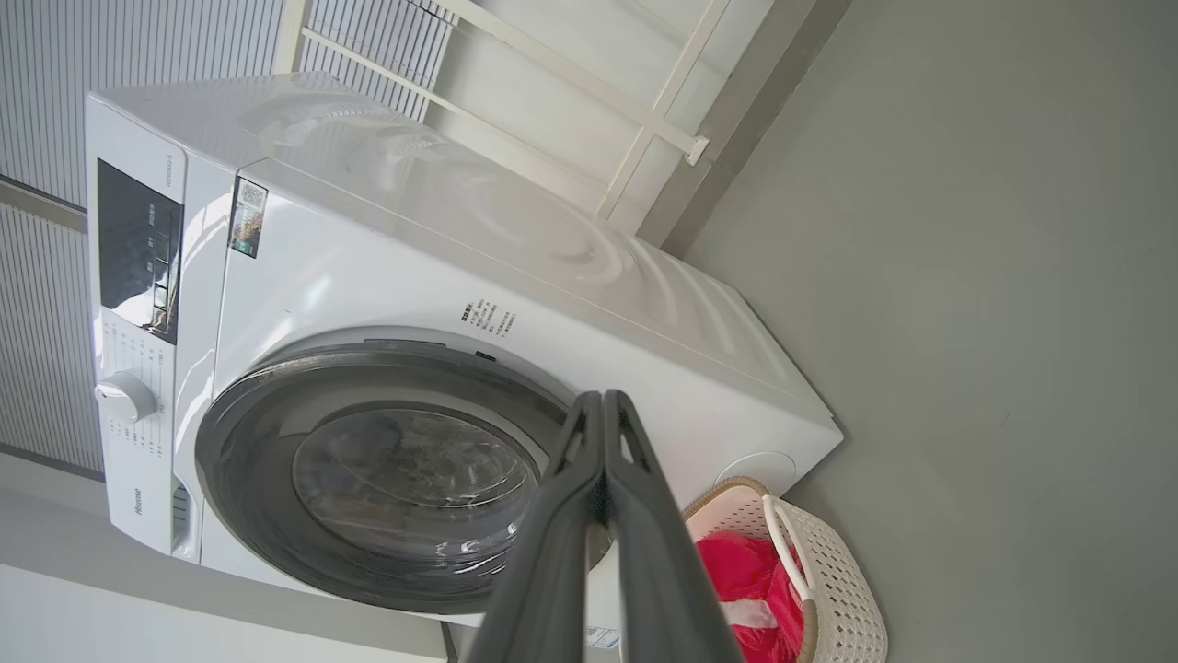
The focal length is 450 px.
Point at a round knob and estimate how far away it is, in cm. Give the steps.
Pixel: (124, 398)
Edge pixels: (113, 374), (141, 419)
Size in pixels = sqrt((141 - 113)^2 + (419 - 374)^2) = 53 px
True size ≈ 5.2 cm
Distance from the camera = focal length * true size / size in pixels = 450 * 5.2 / 53 = 44.2 cm
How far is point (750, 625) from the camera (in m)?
0.48
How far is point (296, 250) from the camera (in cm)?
38.5
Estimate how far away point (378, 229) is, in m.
0.40
